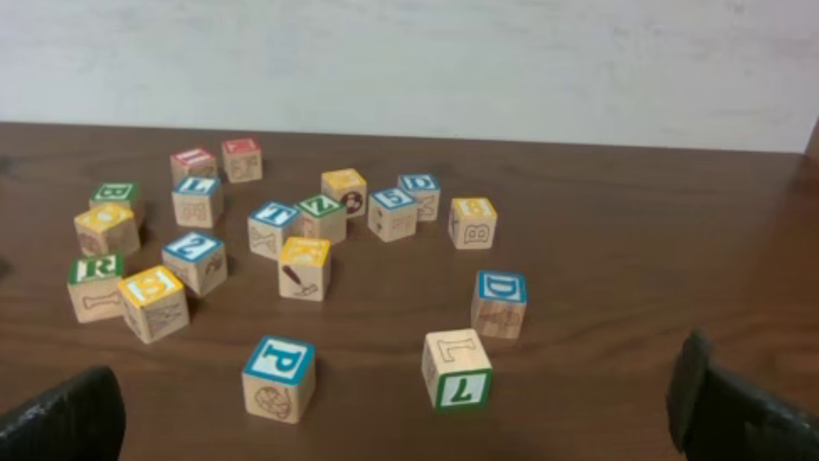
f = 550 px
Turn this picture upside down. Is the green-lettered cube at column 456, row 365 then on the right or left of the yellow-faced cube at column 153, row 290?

left

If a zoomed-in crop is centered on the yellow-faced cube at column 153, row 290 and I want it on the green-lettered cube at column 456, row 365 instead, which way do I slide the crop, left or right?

right

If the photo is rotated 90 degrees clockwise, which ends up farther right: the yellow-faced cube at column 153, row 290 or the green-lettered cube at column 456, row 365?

the yellow-faced cube

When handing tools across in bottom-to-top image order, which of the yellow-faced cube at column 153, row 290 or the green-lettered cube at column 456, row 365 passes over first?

the green-lettered cube

